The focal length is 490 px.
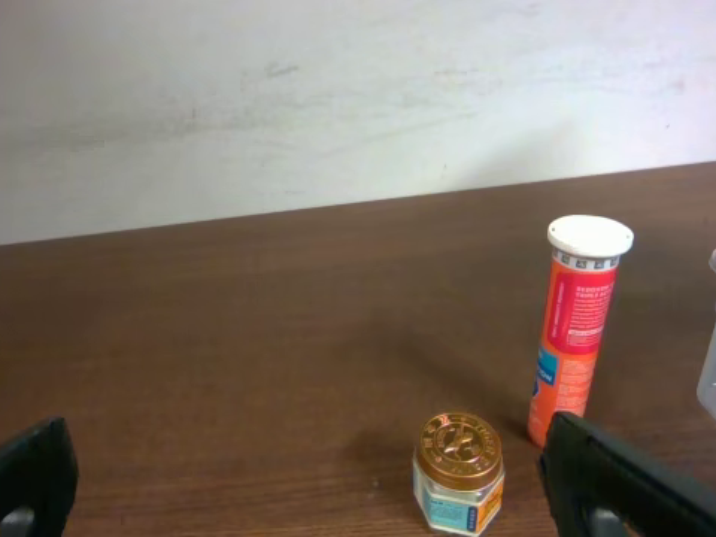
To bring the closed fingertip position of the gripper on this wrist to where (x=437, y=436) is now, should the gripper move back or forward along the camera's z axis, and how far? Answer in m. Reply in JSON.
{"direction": "forward", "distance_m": 0.143}

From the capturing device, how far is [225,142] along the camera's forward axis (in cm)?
59.0

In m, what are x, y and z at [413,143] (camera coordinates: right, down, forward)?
(0.068, -0.154, 0.608)

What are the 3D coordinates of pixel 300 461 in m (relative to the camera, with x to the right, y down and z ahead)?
(-0.035, 0.118, 0.292)

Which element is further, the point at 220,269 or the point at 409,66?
the point at 409,66

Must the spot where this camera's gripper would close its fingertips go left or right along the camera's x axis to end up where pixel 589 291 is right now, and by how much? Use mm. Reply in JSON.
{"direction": "right", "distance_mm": 114}

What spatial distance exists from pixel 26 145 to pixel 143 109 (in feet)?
0.539

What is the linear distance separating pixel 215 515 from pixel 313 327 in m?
0.176

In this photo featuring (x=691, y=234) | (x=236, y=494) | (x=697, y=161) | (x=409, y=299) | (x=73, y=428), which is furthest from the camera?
(x=697, y=161)

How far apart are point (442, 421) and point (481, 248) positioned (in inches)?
11.27

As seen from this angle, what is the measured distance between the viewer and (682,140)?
0.631 meters

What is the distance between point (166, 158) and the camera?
0.594 metres

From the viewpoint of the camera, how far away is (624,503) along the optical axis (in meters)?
0.074

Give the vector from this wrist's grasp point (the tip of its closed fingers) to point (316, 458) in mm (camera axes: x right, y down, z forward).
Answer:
(-16, 82, 198)

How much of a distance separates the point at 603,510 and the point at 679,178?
0.649 meters

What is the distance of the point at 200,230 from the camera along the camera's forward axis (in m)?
0.608

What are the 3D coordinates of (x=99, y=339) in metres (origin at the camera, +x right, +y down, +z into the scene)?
(-0.234, 0.064, 0.416)

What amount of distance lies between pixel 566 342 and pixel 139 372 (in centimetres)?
30.8

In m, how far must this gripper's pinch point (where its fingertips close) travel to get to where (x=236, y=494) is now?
0.213

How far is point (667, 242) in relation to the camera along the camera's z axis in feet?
1.586

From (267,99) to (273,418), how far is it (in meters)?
0.393

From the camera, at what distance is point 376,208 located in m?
0.614

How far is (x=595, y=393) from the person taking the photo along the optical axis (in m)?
0.325

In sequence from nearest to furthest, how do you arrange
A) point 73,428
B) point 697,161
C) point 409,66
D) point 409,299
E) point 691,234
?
point 73,428, point 409,299, point 691,234, point 409,66, point 697,161

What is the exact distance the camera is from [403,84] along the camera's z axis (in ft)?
1.882

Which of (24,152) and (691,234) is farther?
(24,152)

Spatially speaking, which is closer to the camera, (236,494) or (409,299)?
(236,494)
